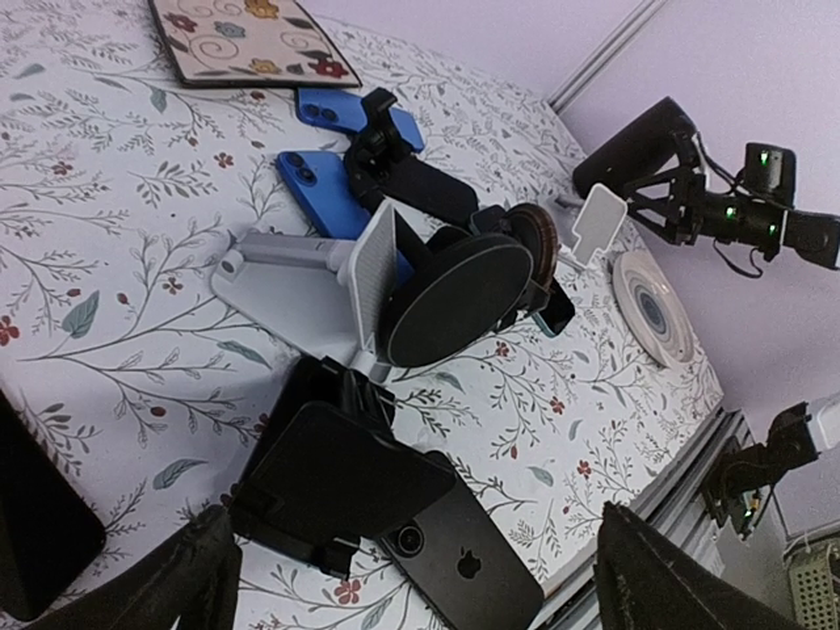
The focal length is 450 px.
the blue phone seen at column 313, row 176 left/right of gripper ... Left
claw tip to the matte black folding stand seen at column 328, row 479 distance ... 88 mm
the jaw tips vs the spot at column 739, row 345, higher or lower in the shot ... Lower
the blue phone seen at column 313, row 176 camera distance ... 338 mm
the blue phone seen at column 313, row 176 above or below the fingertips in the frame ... Above
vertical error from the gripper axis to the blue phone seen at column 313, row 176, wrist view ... Up: 36 mm
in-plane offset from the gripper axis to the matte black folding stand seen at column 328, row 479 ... Left: 36 mm, down: 50 mm
